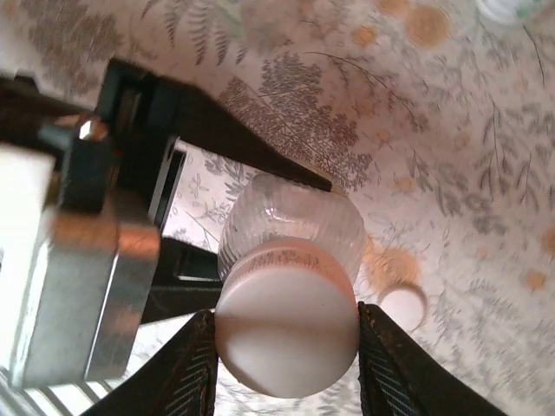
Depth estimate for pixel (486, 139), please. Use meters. 0.292 m.
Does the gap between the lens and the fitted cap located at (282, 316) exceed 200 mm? No.
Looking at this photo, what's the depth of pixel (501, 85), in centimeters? 29.2 cm.
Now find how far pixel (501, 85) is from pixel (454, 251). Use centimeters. 15.1 cm.
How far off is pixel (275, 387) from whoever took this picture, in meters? 0.090 m.
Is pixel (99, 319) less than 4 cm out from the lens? No.
